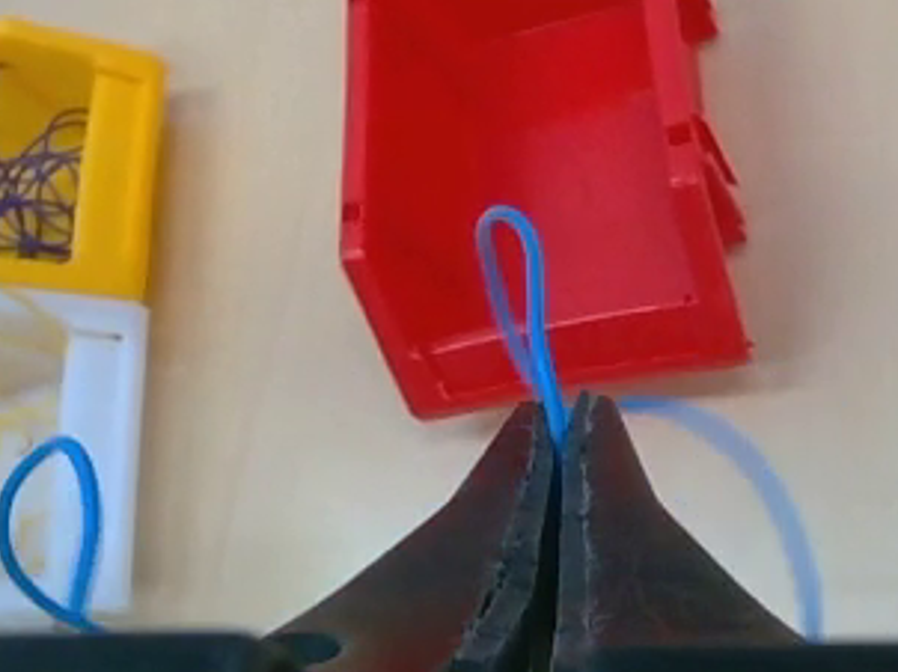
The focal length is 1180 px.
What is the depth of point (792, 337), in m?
0.400
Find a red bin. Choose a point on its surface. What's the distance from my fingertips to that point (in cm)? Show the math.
Where the fingertips would meet: pixel (568, 425), depth: about 14.9 cm
Red bin: pixel (545, 117), depth: about 46.5 cm
Forward = object depth - fingertip depth = 46.5 - 14.9 = 31.6 cm
Right of the fingertips: about -2.0 cm
Down from the fingertips: about -8.1 cm
Distance = sqrt(forward^2 + right^2 + down^2) = sqrt(31.6^2 + (-2.0)^2 + (-8.1)^2) = 32.7 cm
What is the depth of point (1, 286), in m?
0.434
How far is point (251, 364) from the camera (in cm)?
46.9
